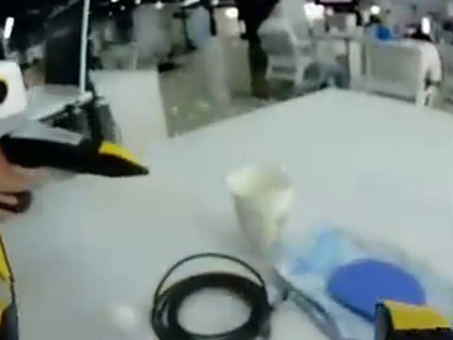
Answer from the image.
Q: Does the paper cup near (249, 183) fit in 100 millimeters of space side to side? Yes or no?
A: yes
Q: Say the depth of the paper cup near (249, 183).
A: Around 353 millimeters.
